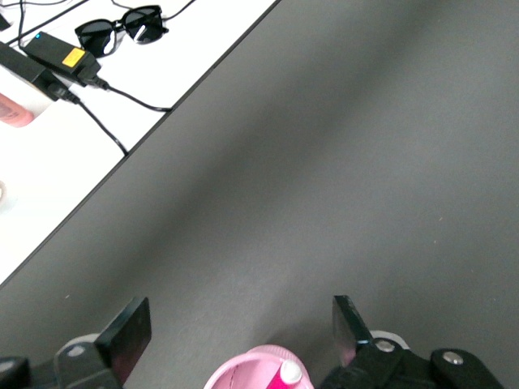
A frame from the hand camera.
Horizontally, the marker near [289, 375] is offset from the gripper to the right.
The depth of the marker near [289, 375] is 21.0 centimetres.
In the end effector's frame, the marker near [289, 375]'s up/down displacement from the approach line is 6.1 centimetres down.
